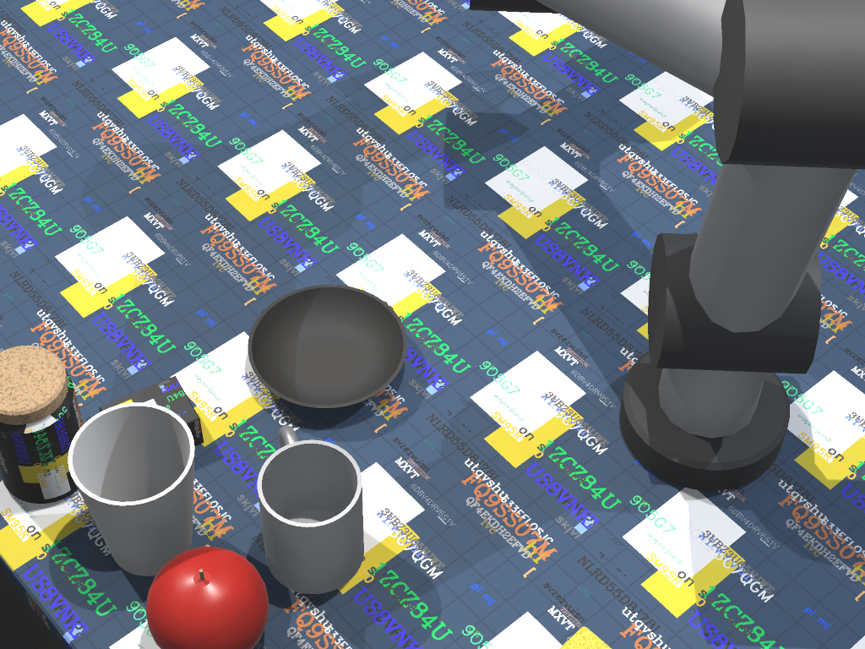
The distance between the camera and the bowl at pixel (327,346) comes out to 125.4 cm.
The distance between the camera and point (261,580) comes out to 106.1 cm.
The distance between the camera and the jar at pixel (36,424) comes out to 108.7 cm.
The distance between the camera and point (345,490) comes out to 111.9 cm.
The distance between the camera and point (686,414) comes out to 115.6 cm.
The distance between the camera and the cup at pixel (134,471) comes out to 112.5 cm.
